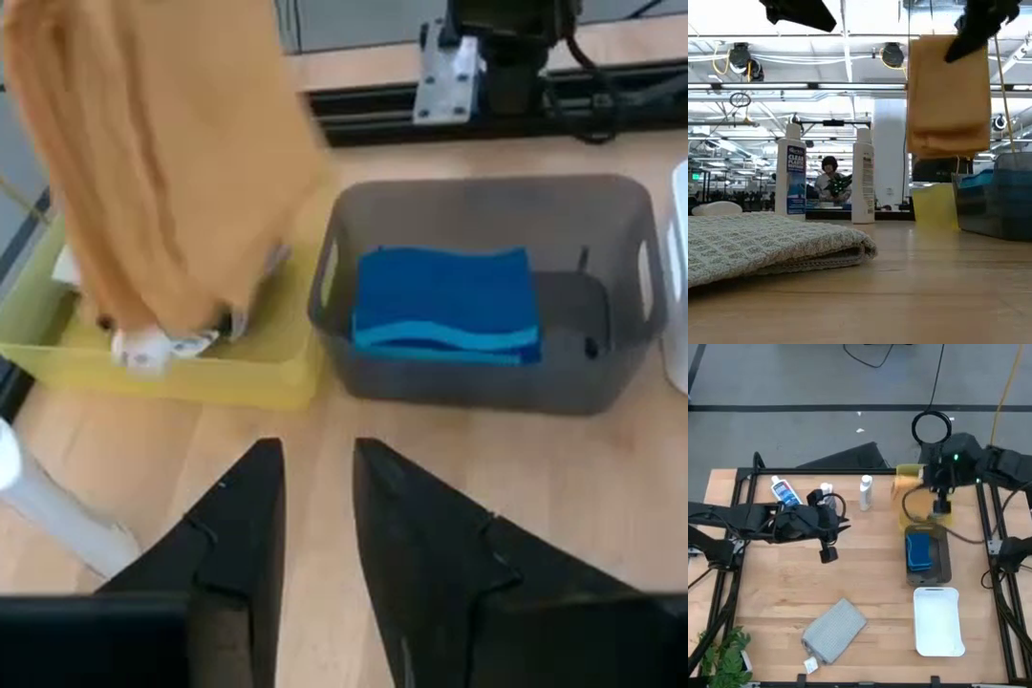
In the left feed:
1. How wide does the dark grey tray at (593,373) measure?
The span of the dark grey tray at (593,373) from edge to edge is 20.1 centimetres.
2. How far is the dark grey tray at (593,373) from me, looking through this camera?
Relative to the camera, the dark grey tray at (593,373) sits at a depth of 34.4 centimetres.
